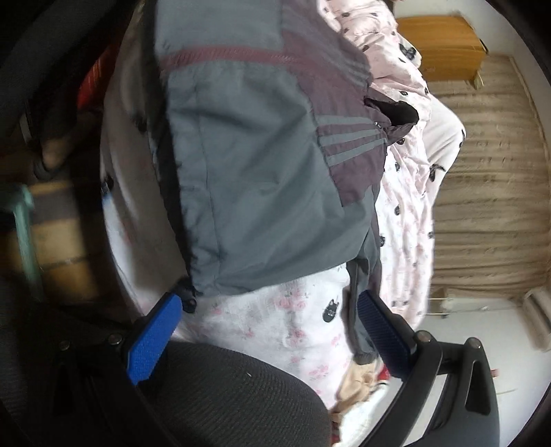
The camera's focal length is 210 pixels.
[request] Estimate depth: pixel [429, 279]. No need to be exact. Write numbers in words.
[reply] sixty-one centimetres
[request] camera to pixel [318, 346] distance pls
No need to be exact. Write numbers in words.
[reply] twenty-one centimetres
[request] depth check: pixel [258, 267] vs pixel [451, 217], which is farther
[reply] pixel [451, 217]
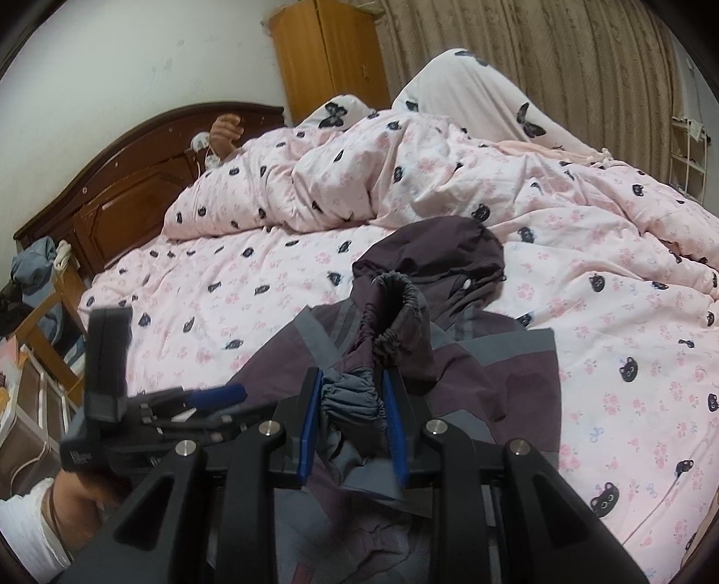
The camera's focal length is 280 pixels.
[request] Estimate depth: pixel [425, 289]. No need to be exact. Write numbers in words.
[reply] thirty-seven centimetres
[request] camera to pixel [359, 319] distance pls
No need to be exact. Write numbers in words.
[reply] thirty-two centimetres
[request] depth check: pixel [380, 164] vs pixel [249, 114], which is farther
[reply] pixel [249, 114]
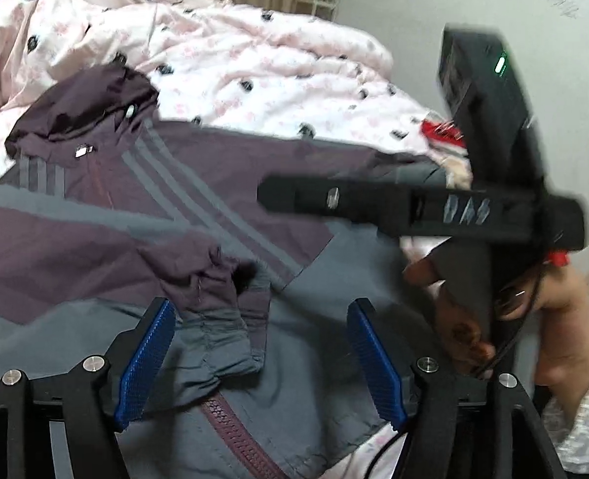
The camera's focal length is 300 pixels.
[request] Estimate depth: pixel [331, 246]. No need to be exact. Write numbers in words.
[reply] twenty-two centimetres
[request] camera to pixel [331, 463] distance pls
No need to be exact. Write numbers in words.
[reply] sixteen centimetres
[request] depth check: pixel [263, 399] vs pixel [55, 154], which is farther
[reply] pixel [55, 154]
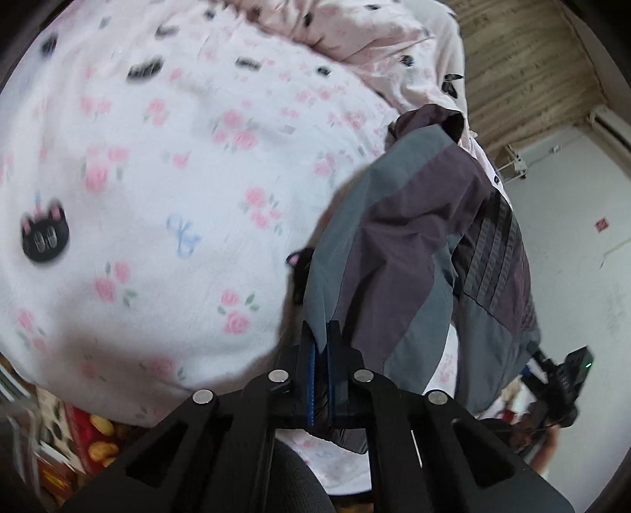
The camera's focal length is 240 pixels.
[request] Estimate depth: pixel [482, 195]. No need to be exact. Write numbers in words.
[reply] twenty-one centimetres
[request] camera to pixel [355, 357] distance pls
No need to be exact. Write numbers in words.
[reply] ten centimetres
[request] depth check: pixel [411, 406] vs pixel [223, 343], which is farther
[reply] pixel [223, 343]
